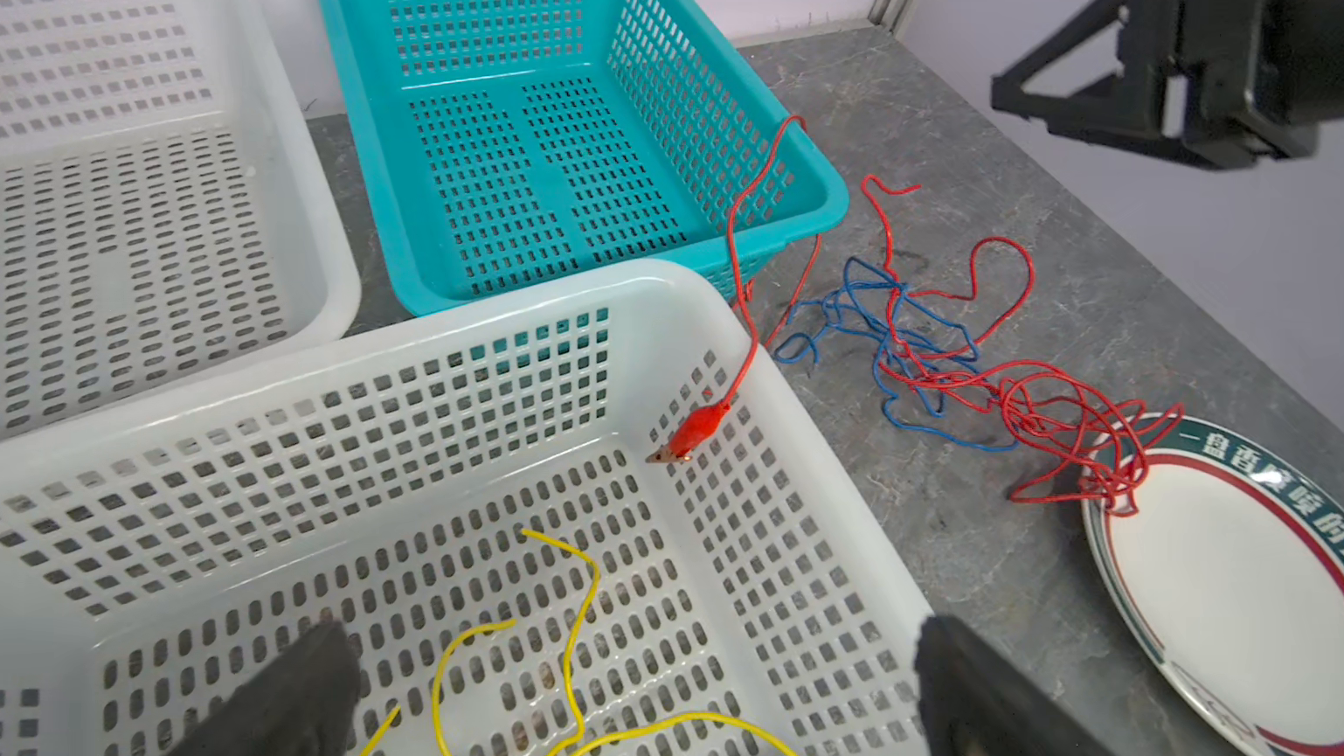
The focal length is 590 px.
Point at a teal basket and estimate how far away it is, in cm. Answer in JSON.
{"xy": [563, 121], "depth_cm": 51.9}
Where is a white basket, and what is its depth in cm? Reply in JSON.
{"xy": [56, 218], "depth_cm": 38.7}
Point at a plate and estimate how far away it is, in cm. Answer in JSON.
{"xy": [1268, 605], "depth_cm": 34.8}
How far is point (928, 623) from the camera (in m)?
0.092
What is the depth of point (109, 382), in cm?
33.0
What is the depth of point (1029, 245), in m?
0.512
